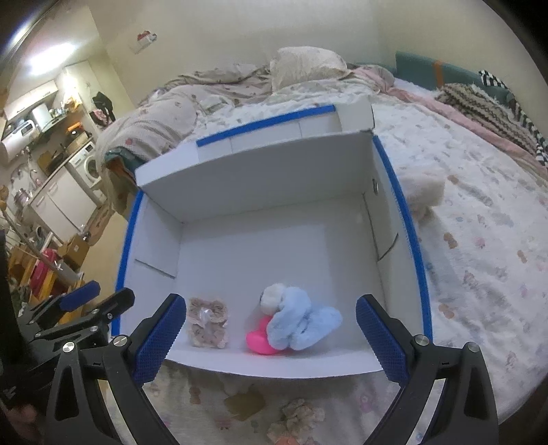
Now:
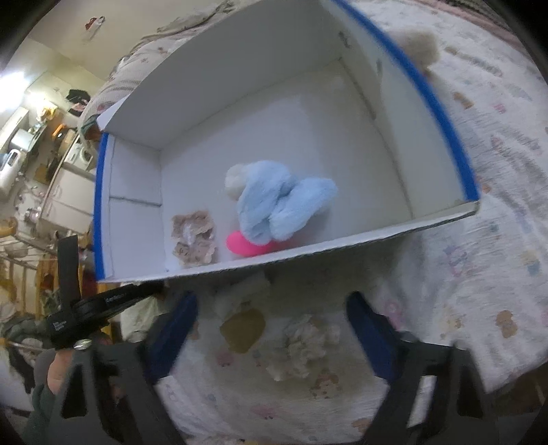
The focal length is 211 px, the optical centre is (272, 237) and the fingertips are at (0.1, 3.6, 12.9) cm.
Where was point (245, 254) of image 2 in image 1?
[261, 353]
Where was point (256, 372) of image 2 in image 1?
[253, 436]
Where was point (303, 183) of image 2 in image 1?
[320, 312]
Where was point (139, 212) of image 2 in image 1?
[155, 280]
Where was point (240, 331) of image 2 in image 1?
[243, 405]
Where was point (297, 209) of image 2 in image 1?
[314, 333]
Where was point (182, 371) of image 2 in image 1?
[179, 426]
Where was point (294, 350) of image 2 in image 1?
[291, 423]
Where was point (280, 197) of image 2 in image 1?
[302, 320]
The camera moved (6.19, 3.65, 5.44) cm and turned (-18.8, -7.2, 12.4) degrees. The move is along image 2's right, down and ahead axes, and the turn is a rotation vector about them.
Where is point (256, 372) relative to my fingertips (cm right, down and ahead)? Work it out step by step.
In image 1: (253, 436)
Lens distortion: too large to triangulate
Depth by eye ≈ 17.8 cm
Right of the camera ≈ -1.6 cm
Down from the camera ≈ 13.5 cm
Offset = (right, down, depth) - fingertips = (-1.6, 13.5, 17.8) - (0.1, 3.6, 12.9) = (-1.7, 9.9, 4.9) cm
Between the fingers? no
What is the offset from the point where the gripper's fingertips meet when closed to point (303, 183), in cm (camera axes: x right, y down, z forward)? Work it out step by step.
In image 1: (320, 312)
Lens distortion: too large to triangulate
Depth by eye ≈ 15.7 cm
Right of the camera ≈ 2.4 cm
Down from the camera ≈ -4.2 cm
Offset = (right, down, depth) - fingertips = (2.4, -4.2, 15.7) - (0.1, 3.6, 12.9) = (2.3, -7.8, 2.8) cm
Between the fingers? no
